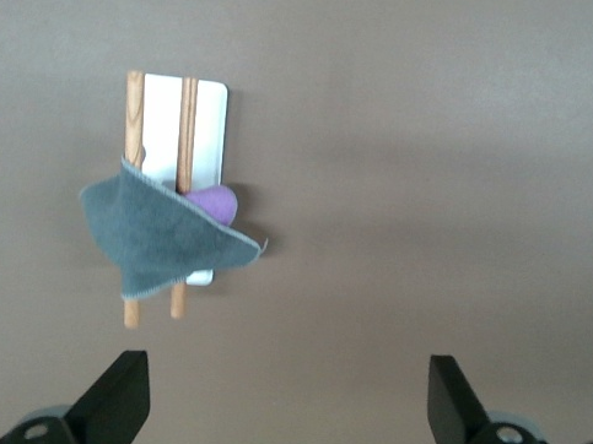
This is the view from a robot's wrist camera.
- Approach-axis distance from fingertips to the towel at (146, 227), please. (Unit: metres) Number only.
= 0.270
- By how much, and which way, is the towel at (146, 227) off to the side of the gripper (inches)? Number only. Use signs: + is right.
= -5.8
